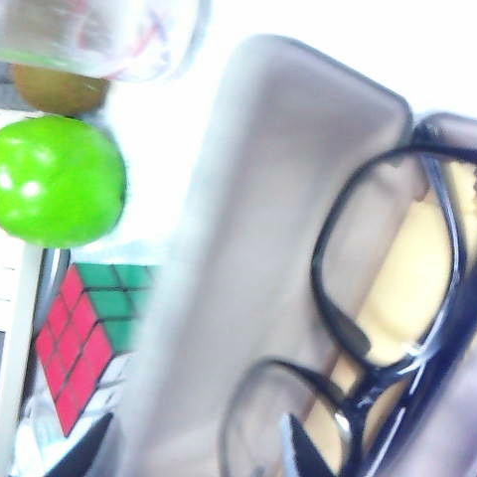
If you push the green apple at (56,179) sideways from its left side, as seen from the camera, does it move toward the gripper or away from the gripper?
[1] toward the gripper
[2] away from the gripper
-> [1]
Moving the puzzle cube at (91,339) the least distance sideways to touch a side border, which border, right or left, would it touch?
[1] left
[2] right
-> [1]
